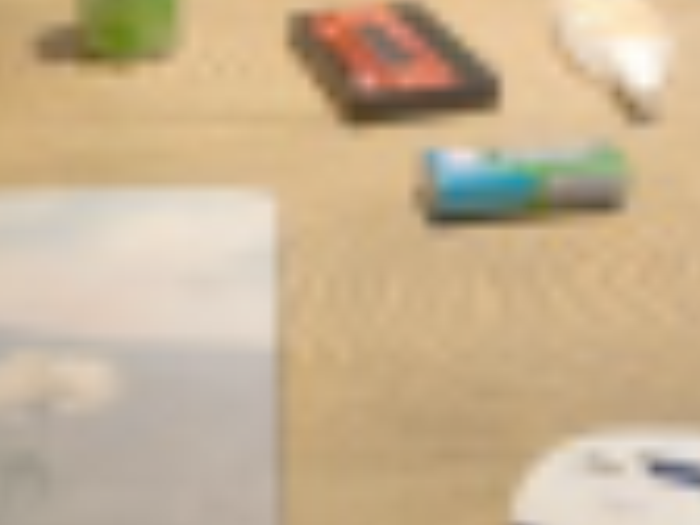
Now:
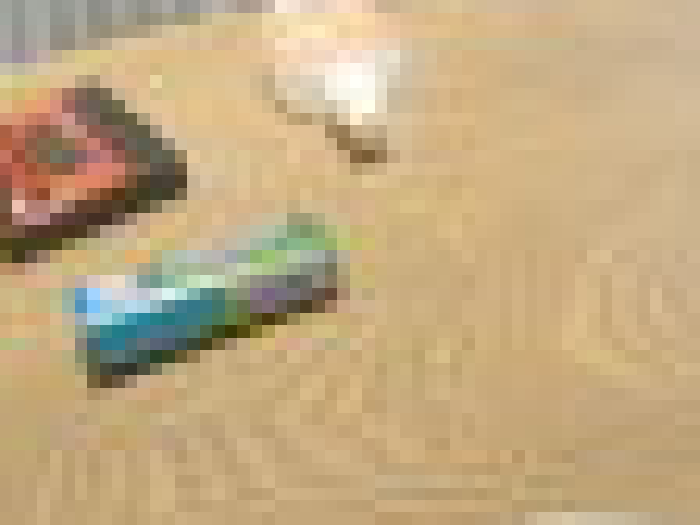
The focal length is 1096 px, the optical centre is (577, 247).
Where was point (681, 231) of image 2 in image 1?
out of view
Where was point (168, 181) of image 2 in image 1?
[483, 93]
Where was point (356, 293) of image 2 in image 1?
[632, 210]
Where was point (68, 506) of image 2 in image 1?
[413, 298]
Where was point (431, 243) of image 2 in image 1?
[687, 190]
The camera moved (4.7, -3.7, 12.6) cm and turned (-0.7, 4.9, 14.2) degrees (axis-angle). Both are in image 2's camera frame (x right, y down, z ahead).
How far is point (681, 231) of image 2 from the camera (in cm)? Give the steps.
Same point in image 1: out of view, so can't triangulate
Depth ≈ 36.0 cm
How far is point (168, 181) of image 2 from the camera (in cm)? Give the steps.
Same point in image 1: (483, 93)
Lens distortion: too large to triangulate
Depth ≈ 39.3 cm
